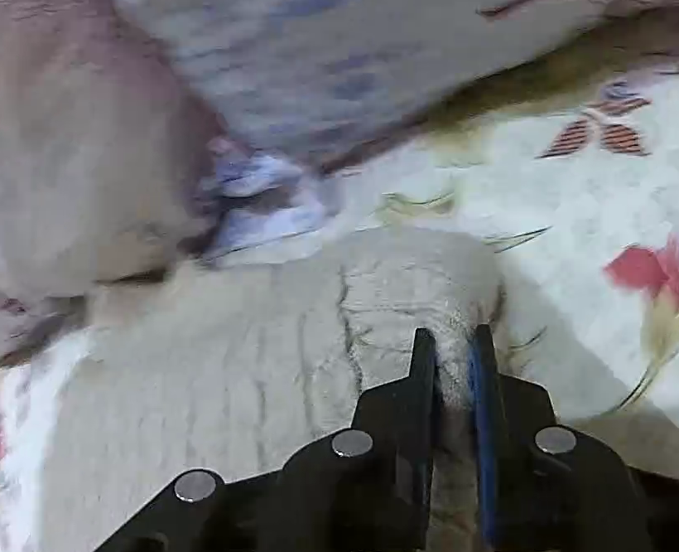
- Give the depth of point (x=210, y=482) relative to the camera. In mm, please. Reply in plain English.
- Point (x=210, y=482) sits about 78 millimetres away.
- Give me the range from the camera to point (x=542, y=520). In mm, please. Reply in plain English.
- The camera is 65 millimetres from point (x=542, y=520).
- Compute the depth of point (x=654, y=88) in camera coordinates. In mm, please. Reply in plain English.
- Somewhere near 122 millimetres.
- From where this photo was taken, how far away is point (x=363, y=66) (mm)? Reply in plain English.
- 153 millimetres from the camera.
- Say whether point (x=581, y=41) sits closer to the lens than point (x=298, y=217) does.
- Yep
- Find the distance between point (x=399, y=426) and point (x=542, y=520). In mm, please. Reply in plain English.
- 31 millimetres
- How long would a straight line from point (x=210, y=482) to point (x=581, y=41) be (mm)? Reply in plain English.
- roughly 166 millimetres
